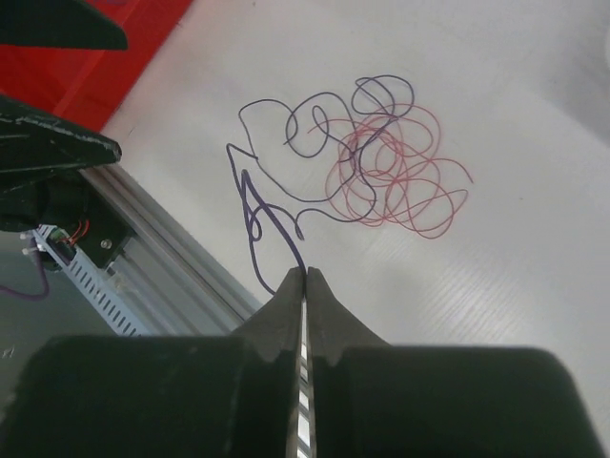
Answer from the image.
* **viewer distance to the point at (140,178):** 489 mm.
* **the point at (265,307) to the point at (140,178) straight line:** 452 mm.
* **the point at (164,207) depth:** 479 mm.
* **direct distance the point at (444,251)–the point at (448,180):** 74 mm.
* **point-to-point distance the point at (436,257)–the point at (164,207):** 336 mm.
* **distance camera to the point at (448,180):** 392 mm.
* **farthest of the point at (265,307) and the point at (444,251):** The point at (444,251).
